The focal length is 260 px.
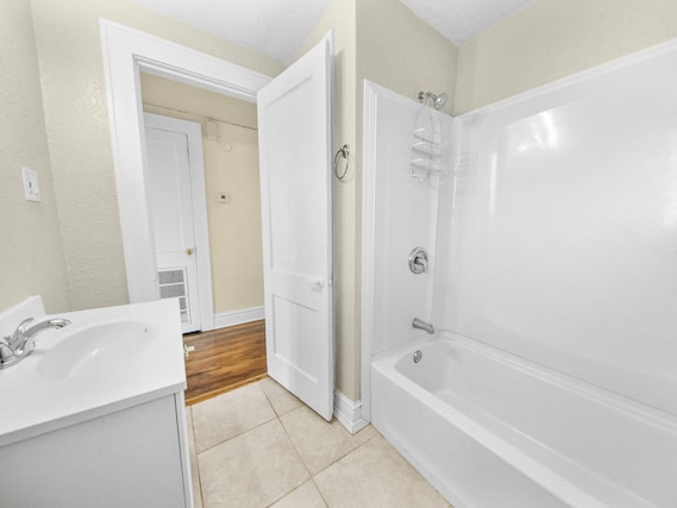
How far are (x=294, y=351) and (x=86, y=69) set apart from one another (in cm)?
186

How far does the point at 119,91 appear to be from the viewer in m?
1.33

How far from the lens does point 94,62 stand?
1286 mm

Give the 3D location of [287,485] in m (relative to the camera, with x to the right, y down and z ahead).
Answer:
(-0.23, 1.04, 1.17)

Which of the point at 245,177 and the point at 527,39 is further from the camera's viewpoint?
the point at 245,177

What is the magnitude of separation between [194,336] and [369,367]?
6.50ft

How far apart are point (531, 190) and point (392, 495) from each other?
5.45ft

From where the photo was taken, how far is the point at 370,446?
137 cm

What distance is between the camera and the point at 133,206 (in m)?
1.40

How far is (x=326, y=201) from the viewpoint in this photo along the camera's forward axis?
1.36 m

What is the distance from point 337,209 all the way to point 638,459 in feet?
5.77

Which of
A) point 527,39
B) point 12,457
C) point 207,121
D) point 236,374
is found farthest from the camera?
point 207,121

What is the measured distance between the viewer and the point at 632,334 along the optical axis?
45.6 inches

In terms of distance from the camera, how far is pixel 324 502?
1.10 m

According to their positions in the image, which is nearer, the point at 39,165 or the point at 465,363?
the point at 39,165

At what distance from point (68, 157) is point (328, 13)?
1509 mm

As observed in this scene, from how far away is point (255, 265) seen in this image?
296cm

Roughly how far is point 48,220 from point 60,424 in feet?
3.64

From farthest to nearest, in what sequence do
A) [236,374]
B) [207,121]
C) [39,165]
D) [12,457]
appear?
[207,121], [236,374], [39,165], [12,457]

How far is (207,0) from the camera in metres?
1.34

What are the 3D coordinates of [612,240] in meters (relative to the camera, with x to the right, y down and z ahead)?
(1.27, -0.06, 1.20)

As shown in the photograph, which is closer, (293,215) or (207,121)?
(293,215)

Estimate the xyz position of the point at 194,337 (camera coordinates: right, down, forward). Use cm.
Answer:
(-143, 83, 259)
